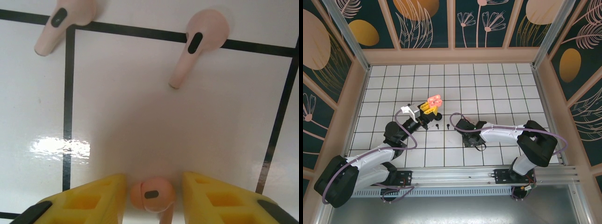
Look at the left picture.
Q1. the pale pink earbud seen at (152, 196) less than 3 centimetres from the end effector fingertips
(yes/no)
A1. Yes.

